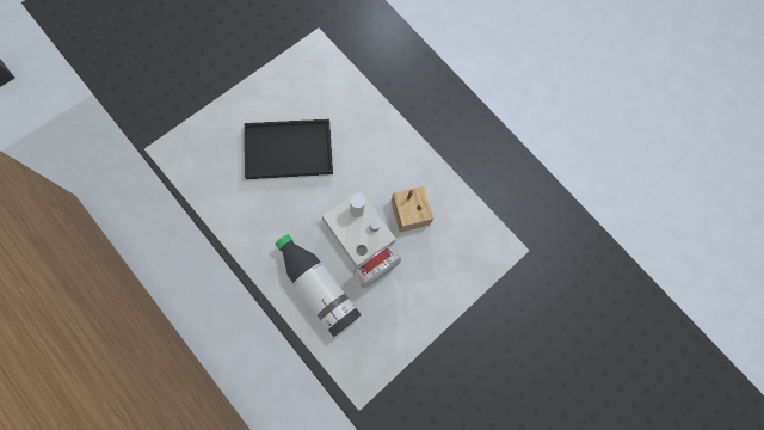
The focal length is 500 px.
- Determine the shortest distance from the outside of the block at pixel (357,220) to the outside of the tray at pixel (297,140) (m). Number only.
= 0.063
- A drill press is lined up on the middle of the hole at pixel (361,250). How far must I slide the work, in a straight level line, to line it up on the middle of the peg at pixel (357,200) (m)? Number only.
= 0.073
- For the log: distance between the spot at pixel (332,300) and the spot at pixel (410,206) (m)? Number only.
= 0.218
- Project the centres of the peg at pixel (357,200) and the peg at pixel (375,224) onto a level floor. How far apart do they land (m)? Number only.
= 0.044
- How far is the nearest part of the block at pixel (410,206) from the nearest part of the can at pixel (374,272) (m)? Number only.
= 0.041
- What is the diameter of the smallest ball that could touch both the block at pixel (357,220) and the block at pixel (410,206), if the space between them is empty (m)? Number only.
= 0.019
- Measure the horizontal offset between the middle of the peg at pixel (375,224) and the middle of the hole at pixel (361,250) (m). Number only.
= 0.048
